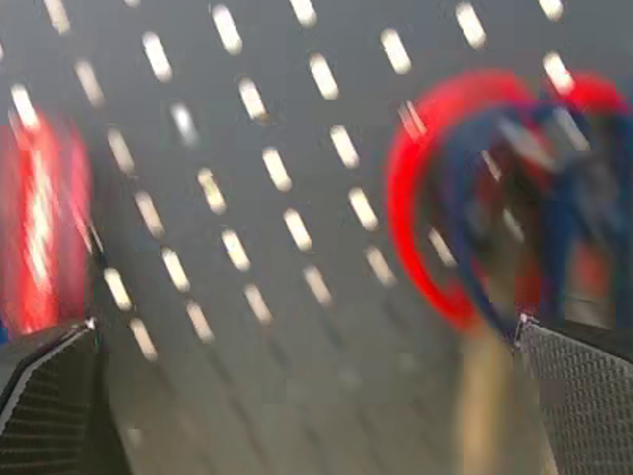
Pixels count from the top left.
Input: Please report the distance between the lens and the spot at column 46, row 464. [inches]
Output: 2.9 inches from the camera.
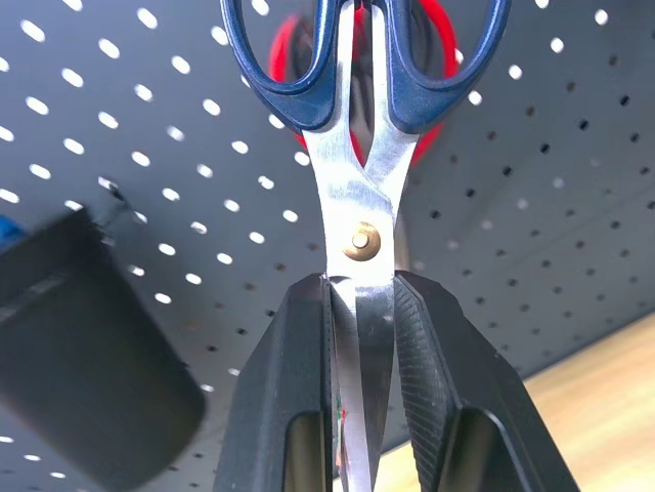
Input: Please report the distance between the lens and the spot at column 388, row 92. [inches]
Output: 3.5 inches from the camera.
